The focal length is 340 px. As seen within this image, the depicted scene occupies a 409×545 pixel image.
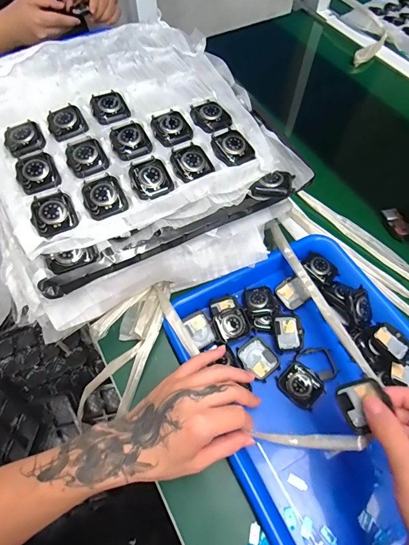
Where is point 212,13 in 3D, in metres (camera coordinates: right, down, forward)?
(0.030, -0.972, 1.261)

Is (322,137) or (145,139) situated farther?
(322,137)

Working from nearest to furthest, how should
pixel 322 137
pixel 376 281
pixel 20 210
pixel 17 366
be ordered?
pixel 20 210 < pixel 376 281 < pixel 17 366 < pixel 322 137

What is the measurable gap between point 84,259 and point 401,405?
0.990 feet

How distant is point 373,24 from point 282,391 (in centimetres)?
80.7

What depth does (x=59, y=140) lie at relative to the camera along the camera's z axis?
35.5cm

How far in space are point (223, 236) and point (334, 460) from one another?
0.263 m

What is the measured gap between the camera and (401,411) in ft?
0.922

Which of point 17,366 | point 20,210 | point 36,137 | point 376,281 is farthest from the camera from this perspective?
point 17,366

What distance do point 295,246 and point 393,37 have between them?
596 millimetres

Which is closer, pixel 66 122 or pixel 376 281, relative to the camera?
pixel 66 122

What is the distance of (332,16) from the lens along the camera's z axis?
0.764m

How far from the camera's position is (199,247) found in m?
0.362

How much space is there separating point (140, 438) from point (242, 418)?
3.59 inches

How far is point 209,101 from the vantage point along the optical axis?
15.31 inches

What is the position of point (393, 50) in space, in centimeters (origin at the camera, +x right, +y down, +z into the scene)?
(39.1, -46.0, 69.3)

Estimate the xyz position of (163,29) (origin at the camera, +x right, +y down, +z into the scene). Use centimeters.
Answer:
(-5.5, -32.4, 44.8)

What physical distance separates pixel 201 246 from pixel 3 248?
242 mm

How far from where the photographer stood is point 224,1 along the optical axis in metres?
1.237

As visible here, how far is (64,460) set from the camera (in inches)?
11.67

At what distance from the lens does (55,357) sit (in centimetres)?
80.1

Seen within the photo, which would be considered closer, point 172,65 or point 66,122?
point 66,122

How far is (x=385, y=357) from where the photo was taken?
375 mm
